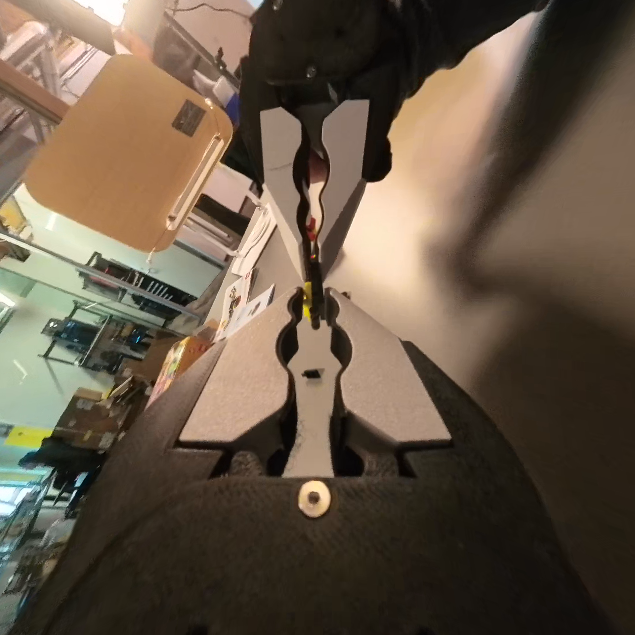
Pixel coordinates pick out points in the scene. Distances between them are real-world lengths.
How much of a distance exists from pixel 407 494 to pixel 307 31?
0.688 ft

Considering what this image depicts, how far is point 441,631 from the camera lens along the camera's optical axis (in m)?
0.037

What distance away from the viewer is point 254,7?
3.963 meters

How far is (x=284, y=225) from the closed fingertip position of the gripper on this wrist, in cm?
4.6

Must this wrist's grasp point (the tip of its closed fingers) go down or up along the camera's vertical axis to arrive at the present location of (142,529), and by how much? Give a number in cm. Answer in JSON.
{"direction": "down", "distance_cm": 5.2}

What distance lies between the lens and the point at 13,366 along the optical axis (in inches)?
185.11

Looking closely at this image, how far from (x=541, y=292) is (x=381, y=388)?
12.0cm

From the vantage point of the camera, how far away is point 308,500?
51mm

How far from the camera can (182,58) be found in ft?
8.231

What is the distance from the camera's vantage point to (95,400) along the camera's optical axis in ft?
10.522

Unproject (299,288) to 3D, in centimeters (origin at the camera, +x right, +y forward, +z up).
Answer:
(-0.9, 13.6, 1.5)

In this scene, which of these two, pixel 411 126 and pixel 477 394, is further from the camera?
pixel 411 126

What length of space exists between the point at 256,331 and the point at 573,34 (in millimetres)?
313

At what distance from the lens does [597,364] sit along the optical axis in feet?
0.366

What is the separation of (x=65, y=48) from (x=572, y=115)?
570.9 centimetres

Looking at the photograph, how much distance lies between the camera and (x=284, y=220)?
0.520ft

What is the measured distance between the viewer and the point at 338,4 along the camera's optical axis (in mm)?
139

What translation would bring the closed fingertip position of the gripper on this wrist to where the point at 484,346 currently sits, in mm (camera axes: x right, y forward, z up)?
(93, -4, -31)

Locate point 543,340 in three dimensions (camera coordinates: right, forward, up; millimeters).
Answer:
(109, 129, -11)

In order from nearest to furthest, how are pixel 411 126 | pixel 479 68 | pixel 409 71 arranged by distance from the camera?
pixel 409 71 → pixel 479 68 → pixel 411 126

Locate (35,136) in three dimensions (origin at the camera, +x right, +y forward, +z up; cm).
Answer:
(-344.5, 325.1, 220.6)

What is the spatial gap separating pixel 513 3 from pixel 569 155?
120 mm

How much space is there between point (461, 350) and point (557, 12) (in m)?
0.294

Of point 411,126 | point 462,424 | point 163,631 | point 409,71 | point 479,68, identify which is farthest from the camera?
point 411,126

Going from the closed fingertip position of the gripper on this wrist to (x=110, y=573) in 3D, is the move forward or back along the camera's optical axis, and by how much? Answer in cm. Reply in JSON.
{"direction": "back", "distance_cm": 11.1}

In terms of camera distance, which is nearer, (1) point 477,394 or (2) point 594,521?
(2) point 594,521

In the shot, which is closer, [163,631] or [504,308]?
[163,631]
